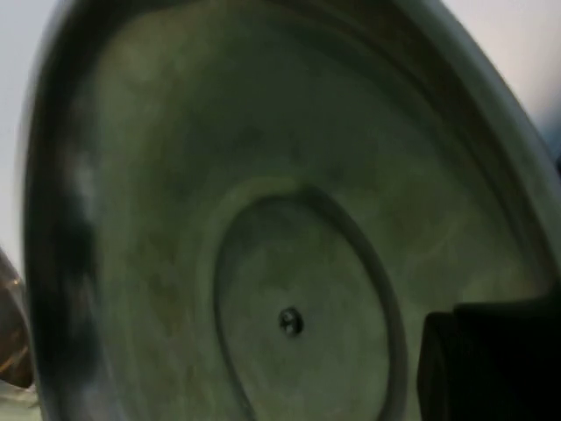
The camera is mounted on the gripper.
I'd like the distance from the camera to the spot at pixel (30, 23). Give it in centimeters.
42.4 centimeters

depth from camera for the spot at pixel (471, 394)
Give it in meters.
0.079 meters

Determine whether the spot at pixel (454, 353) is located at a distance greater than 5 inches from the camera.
No

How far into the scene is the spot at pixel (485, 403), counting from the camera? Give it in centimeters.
7.7 centimeters

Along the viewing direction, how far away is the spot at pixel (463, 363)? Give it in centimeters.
8.8 centimeters

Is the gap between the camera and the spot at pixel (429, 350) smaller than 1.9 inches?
No

